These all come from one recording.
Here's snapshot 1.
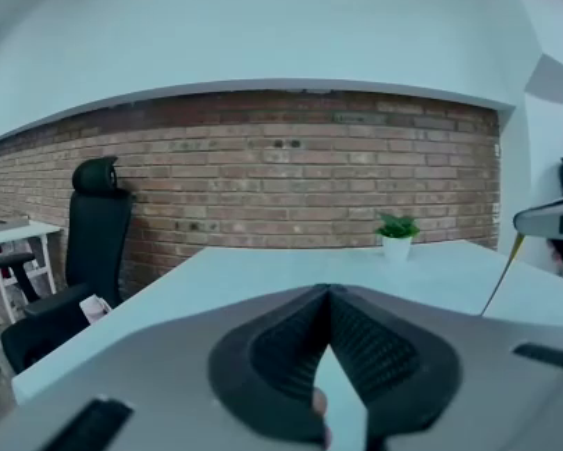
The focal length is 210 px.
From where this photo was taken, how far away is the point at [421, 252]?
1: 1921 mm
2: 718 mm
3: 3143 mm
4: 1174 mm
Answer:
2
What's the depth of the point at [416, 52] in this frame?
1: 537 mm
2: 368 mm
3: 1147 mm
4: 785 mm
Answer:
1
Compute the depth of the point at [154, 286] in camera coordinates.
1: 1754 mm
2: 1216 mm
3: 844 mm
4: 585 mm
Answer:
4
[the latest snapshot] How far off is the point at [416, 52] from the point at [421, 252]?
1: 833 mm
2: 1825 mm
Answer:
1
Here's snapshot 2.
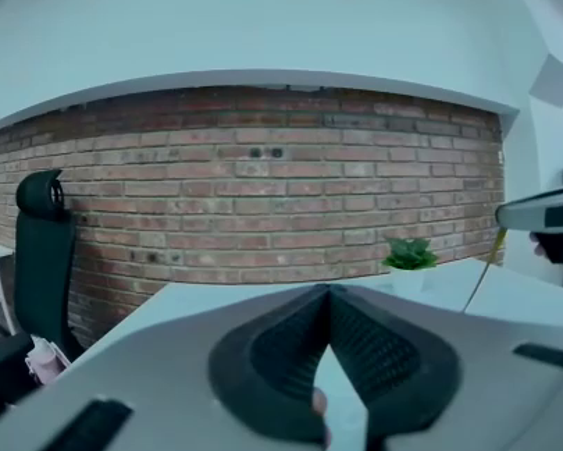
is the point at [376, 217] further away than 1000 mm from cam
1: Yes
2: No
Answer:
2
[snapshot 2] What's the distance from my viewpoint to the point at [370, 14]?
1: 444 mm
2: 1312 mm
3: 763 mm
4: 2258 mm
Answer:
1
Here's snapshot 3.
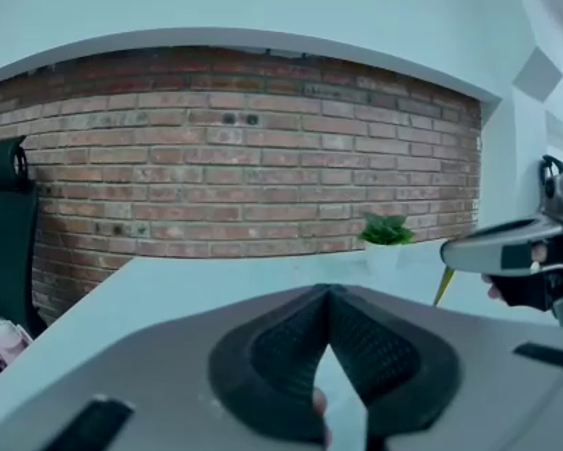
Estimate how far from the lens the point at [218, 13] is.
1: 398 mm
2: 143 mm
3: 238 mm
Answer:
1
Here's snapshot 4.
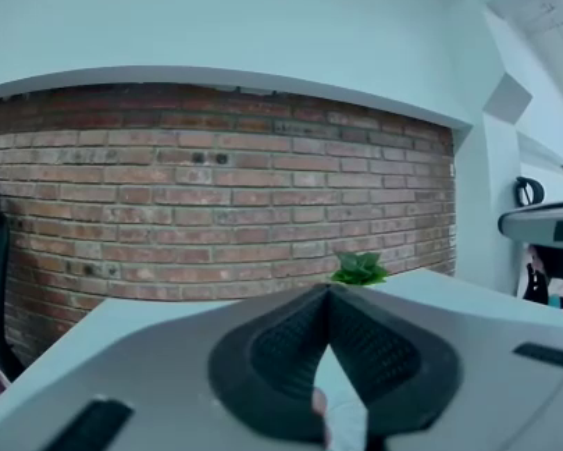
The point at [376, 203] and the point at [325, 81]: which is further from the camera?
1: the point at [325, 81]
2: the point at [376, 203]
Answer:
2
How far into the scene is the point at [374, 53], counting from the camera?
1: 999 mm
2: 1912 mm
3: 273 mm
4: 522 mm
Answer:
4
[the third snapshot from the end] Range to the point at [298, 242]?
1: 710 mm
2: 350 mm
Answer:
1
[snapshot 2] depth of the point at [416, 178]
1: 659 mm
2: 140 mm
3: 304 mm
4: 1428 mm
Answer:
1
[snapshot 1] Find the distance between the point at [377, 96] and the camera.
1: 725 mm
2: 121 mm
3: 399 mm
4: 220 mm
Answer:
1
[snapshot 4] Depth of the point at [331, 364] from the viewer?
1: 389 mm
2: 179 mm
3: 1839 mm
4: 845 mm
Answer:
1
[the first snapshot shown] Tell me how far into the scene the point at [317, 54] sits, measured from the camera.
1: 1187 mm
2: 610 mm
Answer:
2
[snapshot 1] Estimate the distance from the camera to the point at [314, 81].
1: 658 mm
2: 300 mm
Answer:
1
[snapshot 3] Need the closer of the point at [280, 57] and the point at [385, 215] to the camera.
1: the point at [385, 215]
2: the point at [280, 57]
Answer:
2
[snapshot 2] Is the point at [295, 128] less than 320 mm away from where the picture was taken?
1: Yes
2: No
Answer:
2
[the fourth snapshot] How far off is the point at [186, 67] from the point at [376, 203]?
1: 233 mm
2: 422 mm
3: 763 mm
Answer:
3
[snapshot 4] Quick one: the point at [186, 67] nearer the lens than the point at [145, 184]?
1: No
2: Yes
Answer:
2
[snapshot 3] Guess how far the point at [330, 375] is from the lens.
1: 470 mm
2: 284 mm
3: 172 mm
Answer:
2
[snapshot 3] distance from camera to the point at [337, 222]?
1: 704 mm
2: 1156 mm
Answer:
1
